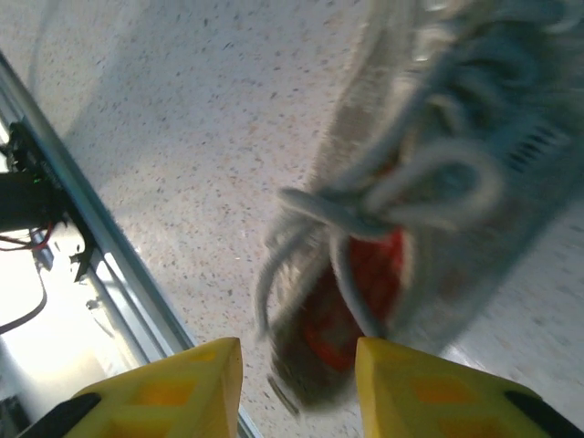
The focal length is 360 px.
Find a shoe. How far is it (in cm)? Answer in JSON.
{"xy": [477, 100], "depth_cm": 9.1}
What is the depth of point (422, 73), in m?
0.09
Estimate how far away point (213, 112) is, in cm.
23.1
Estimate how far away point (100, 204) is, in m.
0.34
